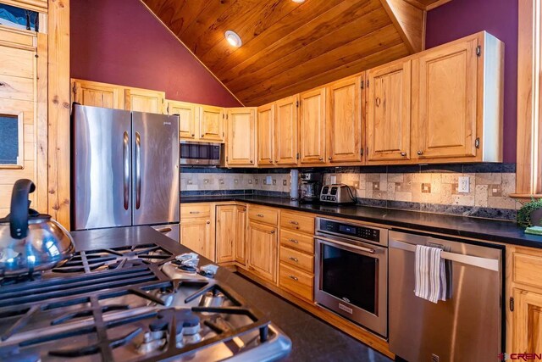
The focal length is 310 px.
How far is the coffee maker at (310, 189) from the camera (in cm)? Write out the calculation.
Edge pixels: (310, 172), (310, 202)
True size ≈ 34.5 cm
Size in the image = 202 - 172 = 30 px
Depth = focal length × true size / size in the image = 310 × 34.5 / 30 = 356.5 cm
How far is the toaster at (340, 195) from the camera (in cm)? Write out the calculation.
Edge pixels: (320, 194), (356, 194)
True size ≈ 36.4 cm
Size in the image = 356 - 320 = 36 px
Depth = focal length × true size / size in the image = 310 × 36.4 / 36 = 313.4 cm
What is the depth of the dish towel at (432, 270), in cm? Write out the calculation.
Edge pixels: (431, 246), (430, 301)
True size ≈ 32.7 cm
Size in the image = √((431 - 430)² + (301 - 246)²) = 55 px
Depth = focal length × true size / size in the image = 310 × 32.7 / 55 = 184.3 cm
